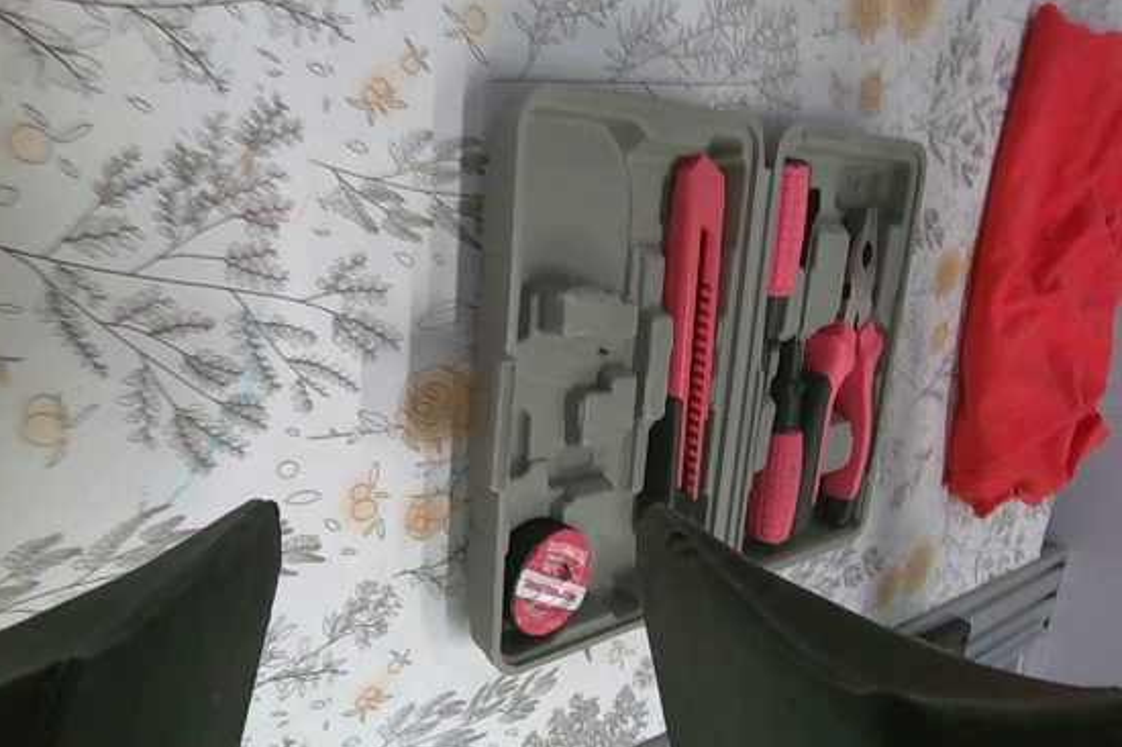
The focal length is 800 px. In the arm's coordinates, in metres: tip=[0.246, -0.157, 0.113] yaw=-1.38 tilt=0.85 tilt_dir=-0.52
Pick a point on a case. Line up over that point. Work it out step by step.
Case: at (576, 331)
Where the gripper would land: (242, 401)
Gap right in the image: about 0.109 m
Gap up in the image: about 0.012 m
Image right, in the arm's axes = (cos(yaw), sin(yaw)) = (cos(-1.38), sin(-1.38)) = (0.190, -0.982)
Image up, in the arm's axes = (-sin(yaw), cos(yaw)) = (0.982, 0.190)
Move = gap right * image right + gap up * image up = 0.109 * (0.190, -0.982) + 0.012 * (0.982, 0.190) = (0.032, -0.105) m
Goal = tip + move = (0.246, -0.157) + (0.032, -0.105) = (0.278, -0.262) m
Distance to move = sqrt(0.032^2 + (-0.105)^2) = 0.110 m
Lined up to begin with (within 0.02 m)? 0.110 >= 0.02, so no
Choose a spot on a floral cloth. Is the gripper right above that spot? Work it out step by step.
Floral cloth: at (158, 158)
Where the gripper would land: (242, 401)
Gap right in the image: about -0.018 m
Gap up in the image: about 0.068 m
Image right, in the arm's axes = (cos(yaw), sin(yaw)) = (cos(-1.38), sin(-1.38)) = (0.190, -0.982)
Image up, in the arm's axes = (-sin(yaw), cos(yaw)) = (0.982, 0.190)
Move = gap right * image right + gap up * image up = -0.018 * (0.190, -0.982) + 0.068 * (0.982, 0.190) = (0.063, 0.031) m
Goal = tip + move = (0.246, -0.157) + (0.063, 0.031) = (0.309, -0.126) m
Distance to move = sqrt(0.063^2 + 0.031^2) = 0.070 m
Lined up (within 0.02 m)? 0.070 >= 0.02, so no
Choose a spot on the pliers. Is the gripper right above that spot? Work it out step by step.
Pliers: at (843, 352)
Where the gripper would land: (242, 401)
Gap right in the image: about 0.273 m
Gap up in the image: about -0.011 m (measured in the arm's xy plane; from this camera angle, the point appears above the landing spot)
Image right, in the arm's axes = (cos(yaw), sin(yaw)) = (cos(-1.38), sin(-1.38)) = (0.190, -0.982)
Image up, in the arm's axes = (-sin(yaw), cos(yaw)) = (0.982, 0.190)
Move = gap right * image right + gap up * image up = 0.273 * (0.190, -0.982) + (-0.011) * (0.982, 0.190) = (0.041, -0.270) m
Goal = tip + move = (0.246, -0.157) + (0.041, -0.270) = (0.287, -0.427) m
Distance to move = sqrt(0.041^2 + (-0.270)^2) = 0.273 m
Lined up (within 0.02 m)? 0.273 >= 0.02, so no
